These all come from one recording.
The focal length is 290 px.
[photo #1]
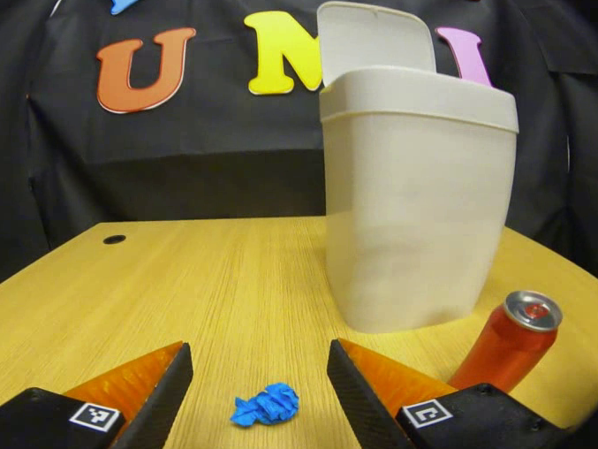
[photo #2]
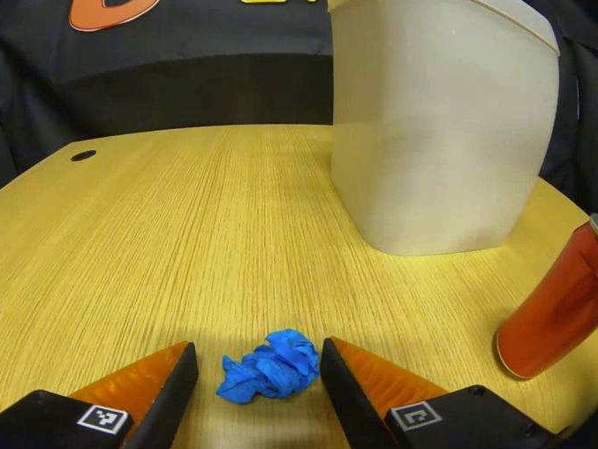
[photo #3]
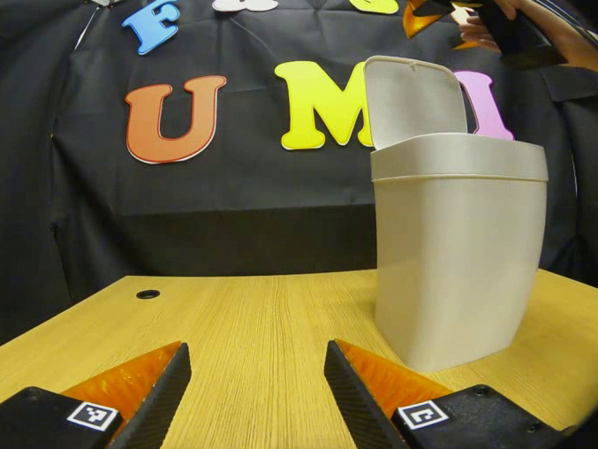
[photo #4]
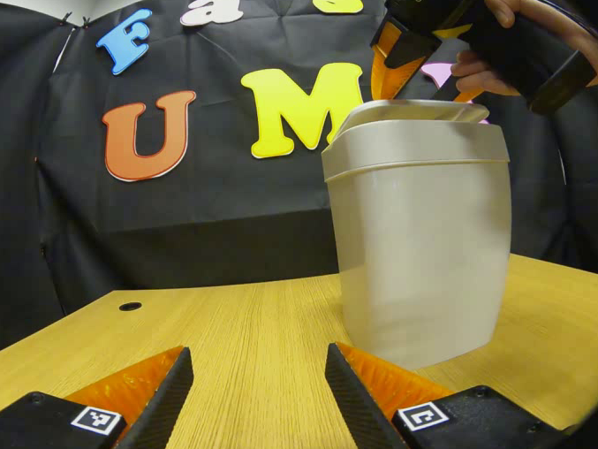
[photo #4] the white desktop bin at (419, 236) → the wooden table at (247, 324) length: 324 mm
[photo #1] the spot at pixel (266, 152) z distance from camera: 627 mm
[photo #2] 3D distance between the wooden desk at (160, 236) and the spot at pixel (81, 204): 157 mm
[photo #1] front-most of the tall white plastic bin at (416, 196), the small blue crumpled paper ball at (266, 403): the small blue crumpled paper ball
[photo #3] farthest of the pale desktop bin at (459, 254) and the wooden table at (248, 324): the wooden table
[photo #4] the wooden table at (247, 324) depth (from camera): 429 mm
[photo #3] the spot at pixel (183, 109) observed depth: 652 mm
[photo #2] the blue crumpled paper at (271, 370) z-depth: 121 mm
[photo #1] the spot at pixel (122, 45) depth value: 512 mm
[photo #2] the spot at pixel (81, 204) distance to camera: 279 mm
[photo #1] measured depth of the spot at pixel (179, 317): 291 mm
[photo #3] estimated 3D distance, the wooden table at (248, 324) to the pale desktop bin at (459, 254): 323 mm
